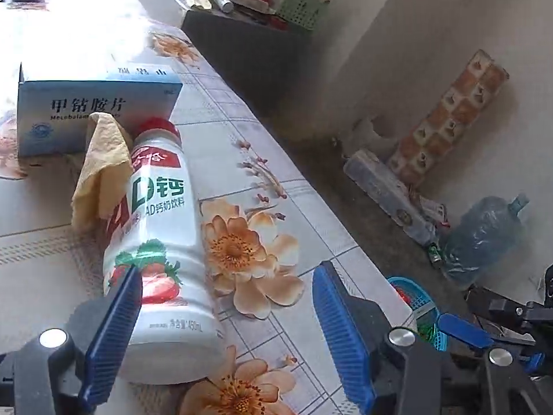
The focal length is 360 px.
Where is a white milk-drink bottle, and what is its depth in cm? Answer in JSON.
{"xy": [158, 254], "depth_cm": 17.4}
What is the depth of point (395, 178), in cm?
146.0
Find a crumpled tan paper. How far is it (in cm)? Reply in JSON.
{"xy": [100, 173], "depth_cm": 18.9}
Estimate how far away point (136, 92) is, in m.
0.264
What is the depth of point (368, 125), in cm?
157.6
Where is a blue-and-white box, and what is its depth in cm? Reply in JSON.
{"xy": [94, 115], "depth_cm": 21.7}
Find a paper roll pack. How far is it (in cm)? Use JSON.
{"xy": [384, 190], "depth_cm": 139.5}
